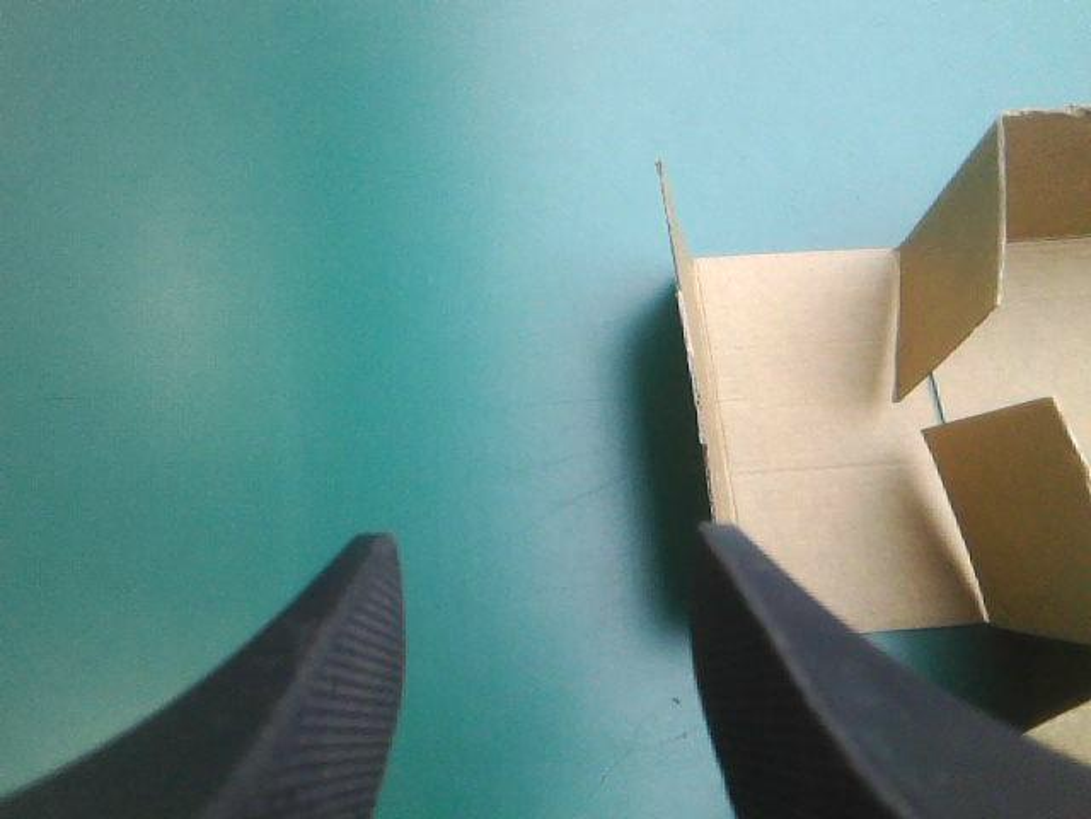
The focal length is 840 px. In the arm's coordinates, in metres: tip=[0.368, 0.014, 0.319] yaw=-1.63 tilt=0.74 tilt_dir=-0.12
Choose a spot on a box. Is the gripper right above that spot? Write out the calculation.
Box: at (817, 429)
Spot straight below the gripper: (520, 663)
Error right in the image ≈ 0.138 m
Error up in the image ≈ 0.096 m
Image right, in the arm's axes = (cos(yaw), sin(yaw)) = (cos(-1.63), sin(-1.63)) = (-0.059, -0.998)
Image up, in the arm's axes = (-sin(yaw), cos(yaw)) = (0.998, -0.059)
Move = error right * image right + error up * image up = 0.138 * (-0.059, -0.998) + 0.096 * (0.998, -0.059) = (0.088, -0.143) m
Goal = tip + move = (0.368, 0.014) + (0.088, -0.143) = (0.456, -0.129) m
Distance to move = sqrt(0.088^2 + (-0.143)^2) = 0.168 m
Lined up (within 0.02 m)? 0.168 >= 0.02, so no
